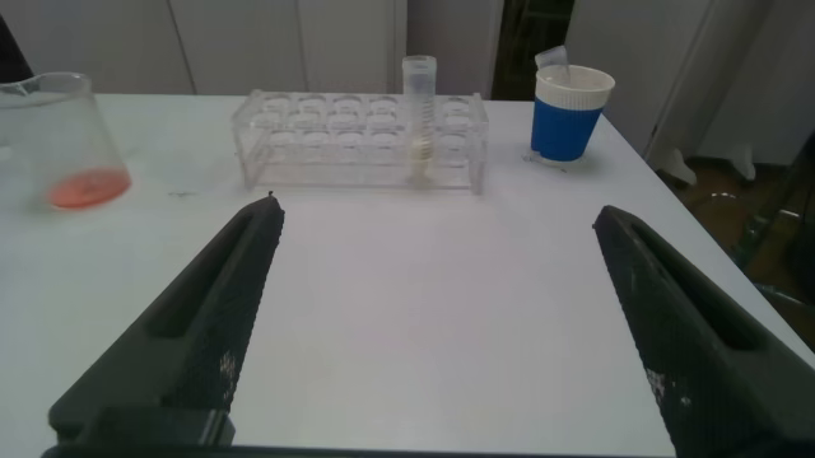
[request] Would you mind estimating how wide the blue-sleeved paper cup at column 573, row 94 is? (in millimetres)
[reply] Approx. 64mm.
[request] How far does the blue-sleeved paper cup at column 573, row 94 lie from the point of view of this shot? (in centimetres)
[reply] Approx. 40.1cm.
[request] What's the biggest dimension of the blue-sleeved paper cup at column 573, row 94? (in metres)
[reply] Approx. 0.099m.
